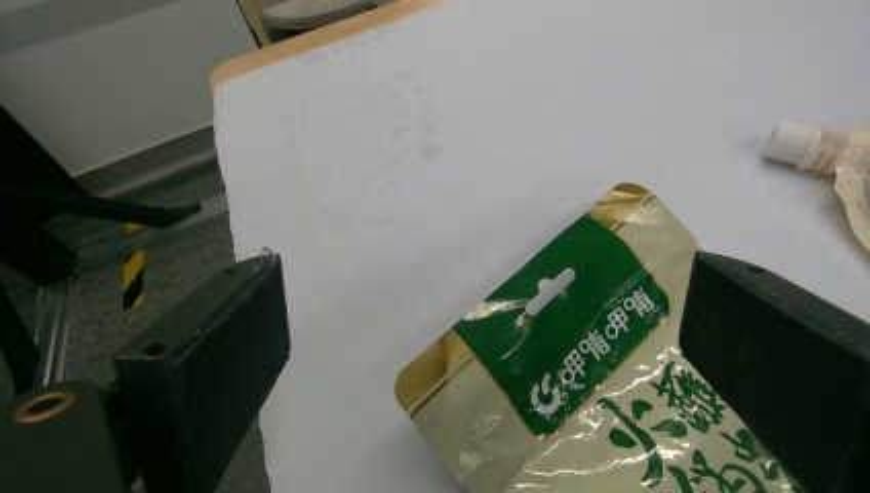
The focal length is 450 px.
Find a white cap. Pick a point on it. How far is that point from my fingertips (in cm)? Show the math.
Where the fingertips would meet: pixel (473, 276), depth ≈ 11.4 cm
White cap: pixel (793, 142), depth ≈ 21.1 cm
Ahead = object depth - fingertip depth = 21.1 - 11.4 = 9.7 cm
Right of the fingertips ≈ 16.1 cm
Down from the fingertips ≈ -5.7 cm
Total distance = √(ahead² + right² + down²) = √(9.7² + 16.1² + (-5.7)²) = 19.6 cm
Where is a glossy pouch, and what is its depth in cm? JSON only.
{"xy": [557, 401], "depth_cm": 15.4}
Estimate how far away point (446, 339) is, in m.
0.15
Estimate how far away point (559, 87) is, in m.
0.28
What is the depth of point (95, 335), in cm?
106.8
